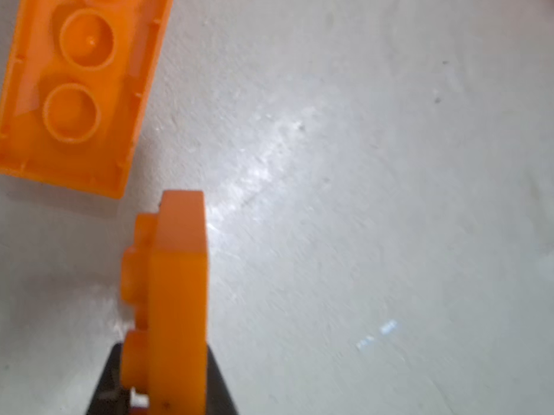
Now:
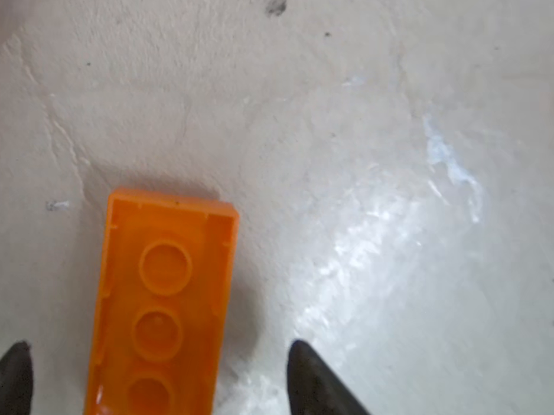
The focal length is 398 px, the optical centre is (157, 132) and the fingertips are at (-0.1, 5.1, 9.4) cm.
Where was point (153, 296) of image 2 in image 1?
out of view
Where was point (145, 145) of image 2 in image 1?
out of view
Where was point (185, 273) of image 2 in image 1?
out of view
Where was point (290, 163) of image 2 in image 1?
out of view
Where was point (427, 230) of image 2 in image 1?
out of view
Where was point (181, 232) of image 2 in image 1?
out of view
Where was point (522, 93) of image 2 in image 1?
out of view
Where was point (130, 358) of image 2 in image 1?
[55, 61]
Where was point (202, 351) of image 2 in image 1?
[137, 66]
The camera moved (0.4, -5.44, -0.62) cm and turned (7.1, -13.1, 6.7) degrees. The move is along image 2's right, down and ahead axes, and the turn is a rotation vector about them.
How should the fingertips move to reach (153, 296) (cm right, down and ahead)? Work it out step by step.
In image 1: out of view, so can't triangulate
Depth by eye ≈ 10.0 cm
Right of the camera ≈ -0.1 cm
Down from the camera ≈ 3.9 cm
From the fingertips = (right, down, depth) - fingertips = (-0.1, 3.9, 10.0) - (-0.1, 5.1, 9.4) = (0.0, -1.2, 0.6) cm
Would closing now pinch that exact spot? maybe
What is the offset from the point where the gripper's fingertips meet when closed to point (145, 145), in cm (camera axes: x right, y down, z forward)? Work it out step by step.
In image 1: out of view, so can't triangulate
Depth by eye ≈ 10.9 cm
Right of the camera = (x - centre x) * depth / focal length = (145 - 157) * 10.9 / 398 = -0.3 cm
Down from the camera = (y - centre y) * depth / focal length = (145 - 132) * 10.9 / 398 = 0.4 cm
From the fingertips = (right, down, depth) - fingertips = (-0.3, 0.4, 10.9) - (-0.1, 5.1, 9.4) = (-0.2, -4.7, 1.5) cm
Would closing now pinch that exact spot? no
